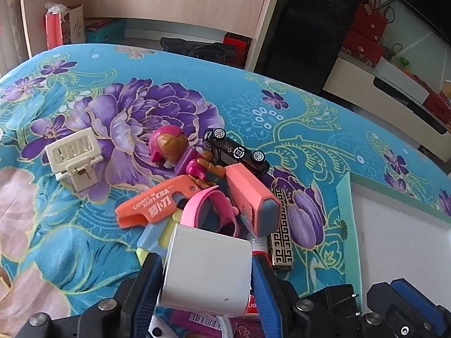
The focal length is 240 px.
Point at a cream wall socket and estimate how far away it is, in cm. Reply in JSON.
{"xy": [74, 155], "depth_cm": 19.6}
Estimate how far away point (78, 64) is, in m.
0.33
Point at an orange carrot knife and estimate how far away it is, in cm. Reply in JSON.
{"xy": [156, 205], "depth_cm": 18.3}
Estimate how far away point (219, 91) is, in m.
0.32
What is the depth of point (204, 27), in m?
1.24
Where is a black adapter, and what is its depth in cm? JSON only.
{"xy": [337, 307], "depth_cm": 13.0}
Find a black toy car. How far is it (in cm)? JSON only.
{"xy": [237, 155], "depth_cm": 22.4}
